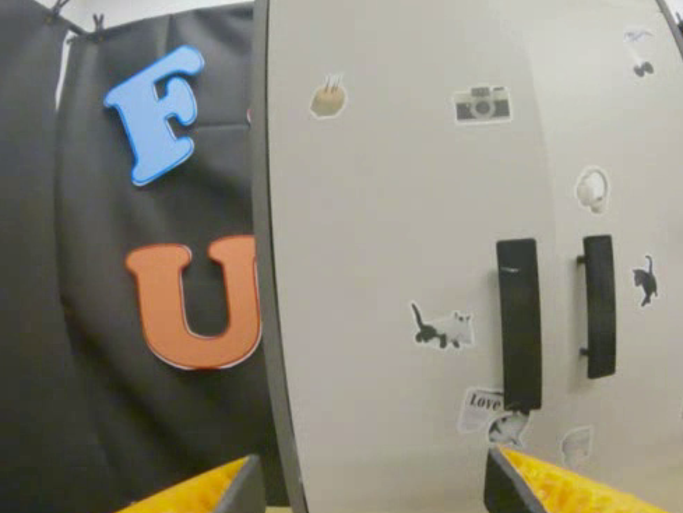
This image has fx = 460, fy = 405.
The grey cabinet at (x=391, y=214) lies at a distance from the point at (x=104, y=420) of about 0.94 m.
For the point at (x=158, y=201) versus the grey cabinet at (x=391, y=214), closer to the camera is the grey cabinet at (x=391, y=214).
Of the point at (x=131, y=0) and the point at (x=104, y=420), the shallower in depth is the point at (x=104, y=420).
Of the point at (x=331, y=179) and the point at (x=112, y=134), the more remote from the camera is the point at (x=112, y=134).
The range from the camera to the point at (x=475, y=80) is 0.35 m.
distance from the point at (x=158, y=201) to the point at (x=331, y=179) is roughly 0.69 m
From the lens, the point at (x=458, y=204) is about 0.35 m away.
